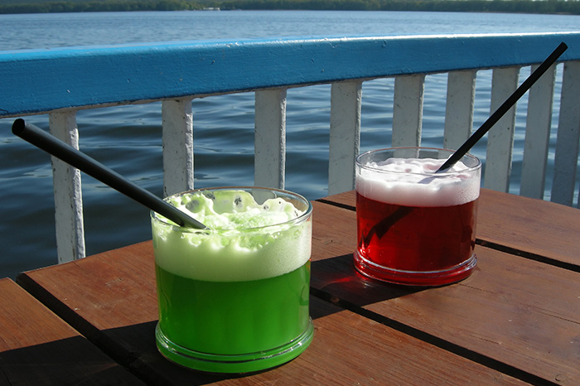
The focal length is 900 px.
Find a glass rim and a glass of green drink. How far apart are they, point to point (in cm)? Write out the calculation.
Glass rim: at (237, 230), depth: about 53.1 cm
Glass of green drink: at (234, 280), depth: about 54.1 cm
Gap across the image: about 3.1 cm
Depth gap = 54.1 - 53.1 = 1.0 cm
Distance = sqrt(gap across the image^2 + depth gap^2) = sqrt(3.1^2 + 1.0^2) = 3.3 cm
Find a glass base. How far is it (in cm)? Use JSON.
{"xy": [233, 359], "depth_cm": 54.9}
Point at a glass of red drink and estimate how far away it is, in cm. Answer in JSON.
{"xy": [416, 215], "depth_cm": 66.2}
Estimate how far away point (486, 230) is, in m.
0.816
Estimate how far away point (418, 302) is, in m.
0.646
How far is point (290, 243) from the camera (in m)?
0.557
